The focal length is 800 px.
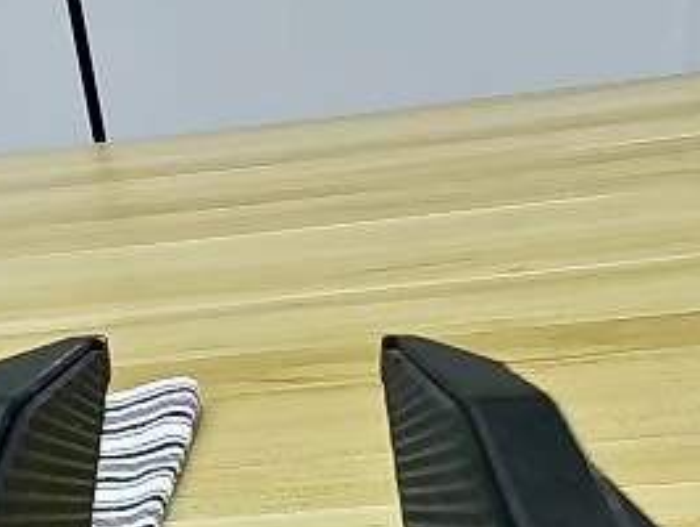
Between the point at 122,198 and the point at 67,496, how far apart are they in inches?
25.98

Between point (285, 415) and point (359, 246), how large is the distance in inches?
7.67

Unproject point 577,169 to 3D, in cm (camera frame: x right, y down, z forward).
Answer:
(17.0, -7.0, 63.6)

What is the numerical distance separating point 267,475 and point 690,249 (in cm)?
29.0

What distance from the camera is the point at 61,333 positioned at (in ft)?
1.398

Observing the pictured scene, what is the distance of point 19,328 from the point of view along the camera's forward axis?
43.9 centimetres

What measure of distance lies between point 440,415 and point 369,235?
1.497 feet

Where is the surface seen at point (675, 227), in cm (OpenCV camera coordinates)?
(19.1, -2.0, 50.4)

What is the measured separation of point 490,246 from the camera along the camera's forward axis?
500mm

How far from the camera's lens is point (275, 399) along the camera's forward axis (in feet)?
1.167

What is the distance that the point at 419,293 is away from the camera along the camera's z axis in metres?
0.444

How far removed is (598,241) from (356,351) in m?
0.183

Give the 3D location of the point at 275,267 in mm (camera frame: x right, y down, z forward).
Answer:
(-47, 3, 496)

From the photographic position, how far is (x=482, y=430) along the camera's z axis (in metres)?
0.071

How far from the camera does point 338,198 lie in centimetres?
61.5

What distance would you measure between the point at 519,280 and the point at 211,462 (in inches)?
8.31

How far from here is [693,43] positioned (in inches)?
43.03

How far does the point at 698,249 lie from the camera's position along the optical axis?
1.543 feet
